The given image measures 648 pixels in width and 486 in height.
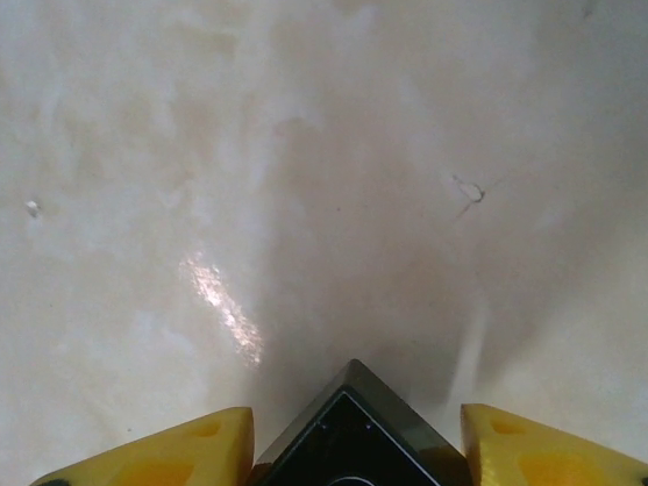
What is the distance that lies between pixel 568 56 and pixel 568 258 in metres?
0.041

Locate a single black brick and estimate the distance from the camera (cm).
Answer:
(358, 476), 7.2 cm

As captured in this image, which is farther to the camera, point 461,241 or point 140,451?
point 461,241

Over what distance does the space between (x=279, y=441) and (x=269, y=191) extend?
5.3 centimetres

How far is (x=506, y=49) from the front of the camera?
94 millimetres

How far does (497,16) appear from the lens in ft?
0.310

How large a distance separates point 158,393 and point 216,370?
0.017m

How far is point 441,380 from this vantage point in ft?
0.321

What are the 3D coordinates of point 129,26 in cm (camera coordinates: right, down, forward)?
(-4.6, -5.2, 11.2)

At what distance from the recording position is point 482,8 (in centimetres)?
9.5

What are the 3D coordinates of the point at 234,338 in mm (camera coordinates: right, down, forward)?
(-21, 23, 108)

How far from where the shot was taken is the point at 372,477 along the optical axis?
0.071m

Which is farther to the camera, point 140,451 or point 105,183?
point 105,183

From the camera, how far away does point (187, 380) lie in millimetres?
111

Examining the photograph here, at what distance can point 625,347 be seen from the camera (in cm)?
9.0

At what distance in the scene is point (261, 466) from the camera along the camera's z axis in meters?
0.077

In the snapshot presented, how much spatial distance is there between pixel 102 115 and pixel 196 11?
34 millimetres
